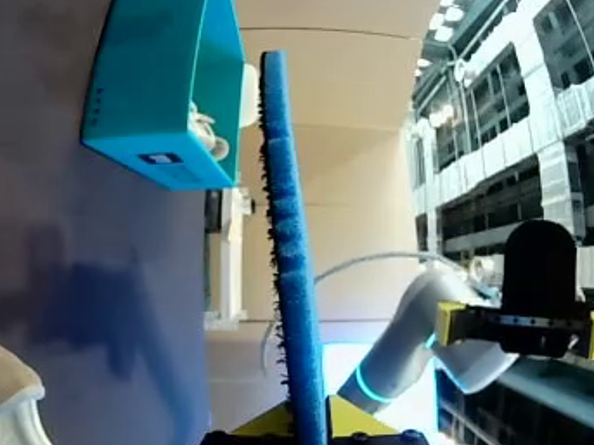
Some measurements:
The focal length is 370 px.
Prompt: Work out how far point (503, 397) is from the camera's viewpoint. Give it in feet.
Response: 17.3ft

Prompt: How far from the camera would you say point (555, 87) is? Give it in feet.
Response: 13.0ft

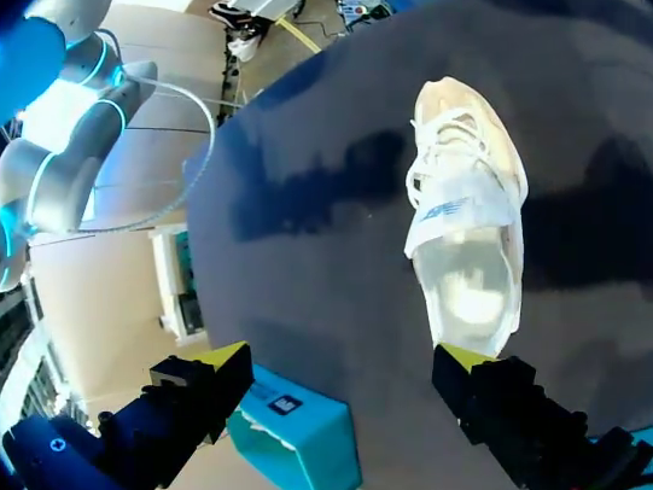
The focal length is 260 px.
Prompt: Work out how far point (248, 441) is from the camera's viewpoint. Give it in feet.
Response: 1.9ft

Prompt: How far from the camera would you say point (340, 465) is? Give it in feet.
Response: 1.2ft

